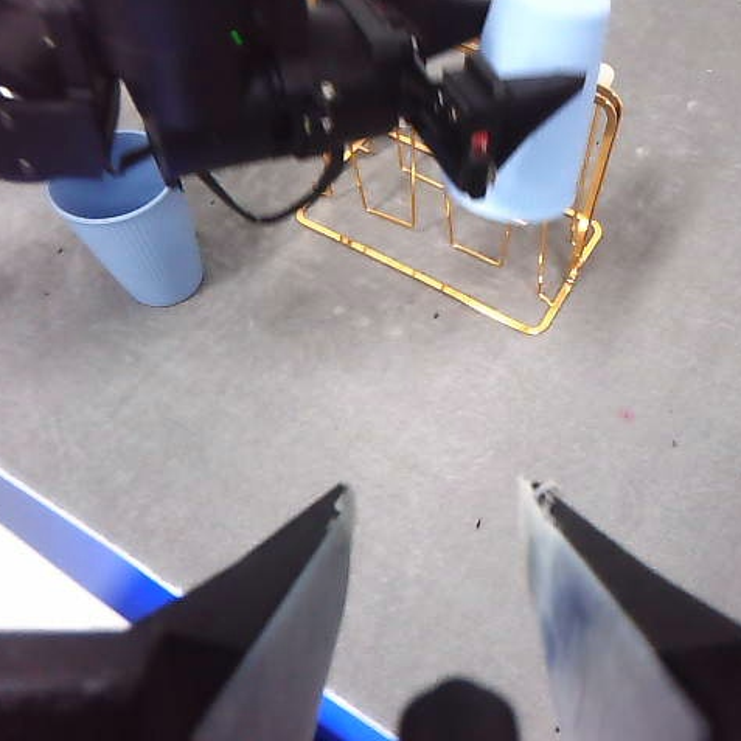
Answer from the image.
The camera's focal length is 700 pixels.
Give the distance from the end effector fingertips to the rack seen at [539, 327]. about 39.7 centimeters
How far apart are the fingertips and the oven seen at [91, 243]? not in frame
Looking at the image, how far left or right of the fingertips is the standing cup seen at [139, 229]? left by 19.4 centimeters
